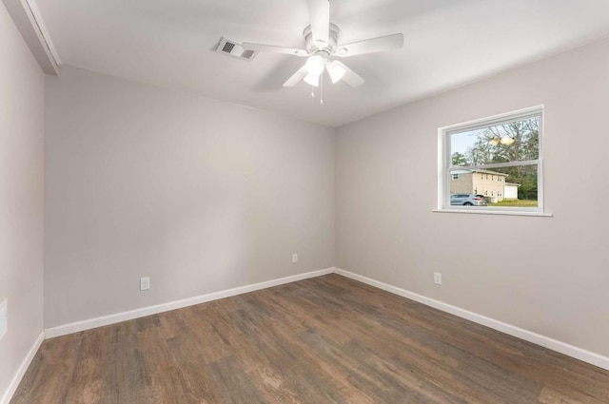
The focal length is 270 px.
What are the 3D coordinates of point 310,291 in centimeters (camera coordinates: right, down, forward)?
(8, 118, 354)

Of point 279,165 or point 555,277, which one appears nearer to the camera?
point 555,277

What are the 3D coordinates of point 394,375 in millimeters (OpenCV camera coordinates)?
(635, 1223, 1900)

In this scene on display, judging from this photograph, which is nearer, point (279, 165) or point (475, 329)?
point (475, 329)

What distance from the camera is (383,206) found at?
3.62 meters

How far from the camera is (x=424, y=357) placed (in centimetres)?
209

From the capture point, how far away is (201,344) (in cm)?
227

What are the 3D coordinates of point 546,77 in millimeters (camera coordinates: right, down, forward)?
(2019, -1039, 2244)

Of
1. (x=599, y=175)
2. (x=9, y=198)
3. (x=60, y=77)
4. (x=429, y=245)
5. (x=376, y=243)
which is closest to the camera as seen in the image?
(x=9, y=198)

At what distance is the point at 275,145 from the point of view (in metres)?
3.75

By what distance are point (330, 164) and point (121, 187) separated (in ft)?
9.34

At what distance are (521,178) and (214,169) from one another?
10.5 feet

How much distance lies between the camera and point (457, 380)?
72.4 inches

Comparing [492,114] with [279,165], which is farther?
[279,165]

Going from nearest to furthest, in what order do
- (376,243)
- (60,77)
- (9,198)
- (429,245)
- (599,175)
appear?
(9,198), (599,175), (60,77), (429,245), (376,243)

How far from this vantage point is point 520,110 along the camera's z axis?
2.41m

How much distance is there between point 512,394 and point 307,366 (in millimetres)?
1327

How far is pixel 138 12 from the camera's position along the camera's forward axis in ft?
5.76

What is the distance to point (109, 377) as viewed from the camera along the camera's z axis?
1.86m

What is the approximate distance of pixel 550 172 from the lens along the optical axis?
225 cm

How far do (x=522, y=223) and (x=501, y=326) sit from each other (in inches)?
38.3

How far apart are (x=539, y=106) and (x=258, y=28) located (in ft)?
7.88

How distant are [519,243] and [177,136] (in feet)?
11.7
